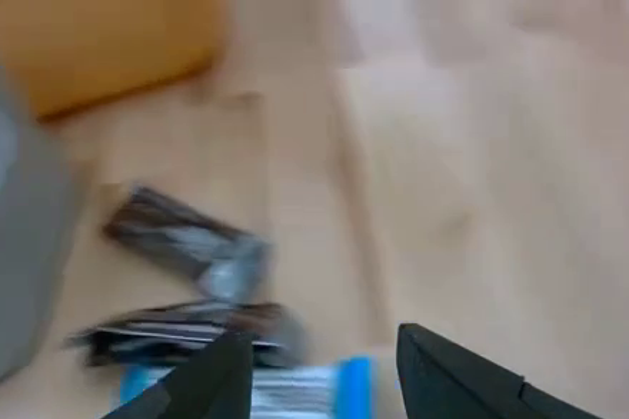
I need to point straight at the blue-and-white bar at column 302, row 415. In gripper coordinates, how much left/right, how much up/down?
0.5 cm to the left; 3.8 cm down.
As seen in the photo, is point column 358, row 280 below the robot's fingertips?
No.
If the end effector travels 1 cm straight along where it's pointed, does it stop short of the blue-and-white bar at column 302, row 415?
Yes.
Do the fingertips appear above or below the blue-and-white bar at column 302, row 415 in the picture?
Above.
